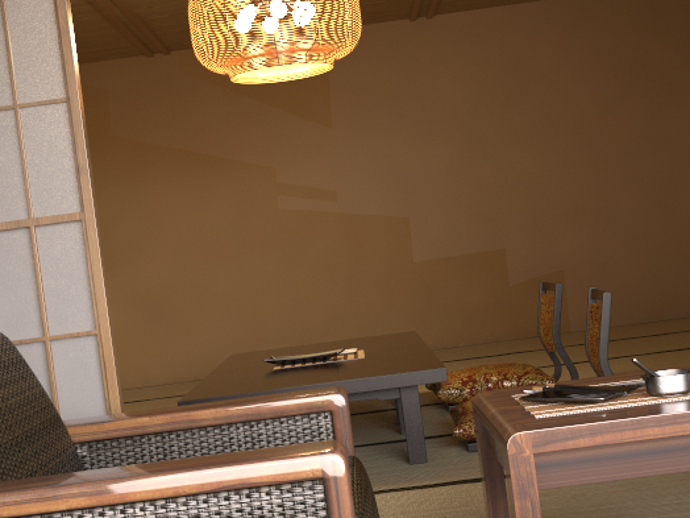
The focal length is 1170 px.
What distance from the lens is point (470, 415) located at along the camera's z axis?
177 inches

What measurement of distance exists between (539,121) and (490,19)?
854 millimetres

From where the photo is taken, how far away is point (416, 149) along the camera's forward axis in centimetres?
884

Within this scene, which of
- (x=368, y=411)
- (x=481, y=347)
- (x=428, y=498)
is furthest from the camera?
(x=481, y=347)

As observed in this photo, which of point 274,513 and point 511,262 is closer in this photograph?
point 274,513

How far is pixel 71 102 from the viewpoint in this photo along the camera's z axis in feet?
9.56

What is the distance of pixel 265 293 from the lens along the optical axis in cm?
885

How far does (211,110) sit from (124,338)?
1.86m

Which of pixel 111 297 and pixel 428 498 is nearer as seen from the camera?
pixel 428 498

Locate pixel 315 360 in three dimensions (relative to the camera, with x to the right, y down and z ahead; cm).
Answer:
(-13, 45, 513)

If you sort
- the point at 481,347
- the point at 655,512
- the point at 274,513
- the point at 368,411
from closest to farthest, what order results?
the point at 274,513 < the point at 655,512 < the point at 368,411 < the point at 481,347

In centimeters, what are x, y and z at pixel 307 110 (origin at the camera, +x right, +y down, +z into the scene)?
(-29, -113, 885)

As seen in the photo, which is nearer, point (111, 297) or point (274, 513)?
point (274, 513)

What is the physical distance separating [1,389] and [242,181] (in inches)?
264

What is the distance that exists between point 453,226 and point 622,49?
1.82 meters

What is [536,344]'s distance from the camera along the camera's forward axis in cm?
826

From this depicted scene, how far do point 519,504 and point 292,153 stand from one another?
7102 millimetres

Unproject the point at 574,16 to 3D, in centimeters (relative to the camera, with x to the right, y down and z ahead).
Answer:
(172, -182, 883)

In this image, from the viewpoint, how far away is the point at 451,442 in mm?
4743

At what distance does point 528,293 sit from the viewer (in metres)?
8.85

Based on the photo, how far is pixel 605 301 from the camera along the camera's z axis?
14.5 ft

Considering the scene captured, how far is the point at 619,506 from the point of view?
335 cm

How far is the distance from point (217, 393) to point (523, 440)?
263 cm
